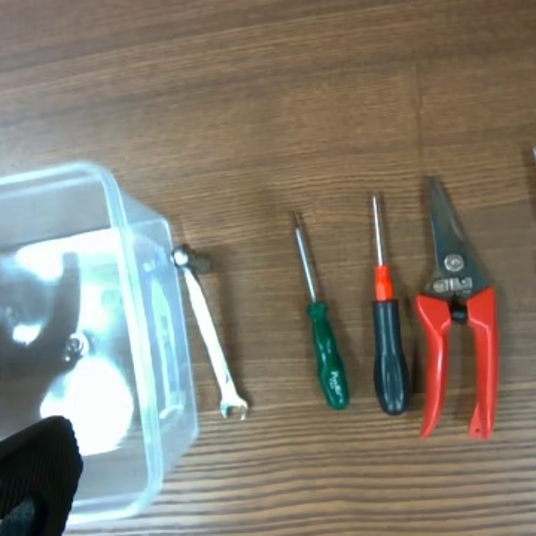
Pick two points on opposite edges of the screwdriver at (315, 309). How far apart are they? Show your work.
Real span: about 13.0 cm
Opposite edges: (293, 221), (340, 408)
Span in the image = sqrt((340 - 293)^2 + (408 - 221)^2) = 193 px
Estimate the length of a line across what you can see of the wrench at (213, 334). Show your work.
Real span: about 11.9 cm
Opposite edges: (185, 245), (237, 408)
Span in the image = sqrt((237 - 185)^2 + (408 - 245)^2) = 171 px
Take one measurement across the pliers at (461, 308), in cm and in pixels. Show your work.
Real span: about 4.9 cm
Opposite edges: (417, 310), (495, 307)
Span in the image = sqrt((495 - 417)^2 + (310 - 307)^2) = 78 px
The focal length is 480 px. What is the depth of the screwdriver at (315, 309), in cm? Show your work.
Depth = focal length * real span / span in the image = 480 * 13.0 / 193 = 32.3 cm
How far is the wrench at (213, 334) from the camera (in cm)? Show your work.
Depth = focal length * real span / span in the image = 480 * 11.9 / 171 = 33.4 cm
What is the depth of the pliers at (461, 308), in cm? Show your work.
Depth = focal length * real span / span in the image = 480 * 4.9 / 78 = 30.2 cm
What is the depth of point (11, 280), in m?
0.362
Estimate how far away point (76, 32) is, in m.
0.355
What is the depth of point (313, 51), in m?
0.336
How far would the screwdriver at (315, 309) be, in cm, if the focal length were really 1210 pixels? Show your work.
Depth = focal length * real span / span in the image = 1210 * 13.0 / 193 = 81.5 cm
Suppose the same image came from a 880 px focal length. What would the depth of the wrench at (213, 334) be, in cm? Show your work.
Depth = focal length * real span / span in the image = 880 * 11.9 / 171 = 61.2 cm
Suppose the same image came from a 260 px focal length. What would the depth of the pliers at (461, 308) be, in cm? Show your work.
Depth = focal length * real span / span in the image = 260 * 4.9 / 78 = 16.3 cm
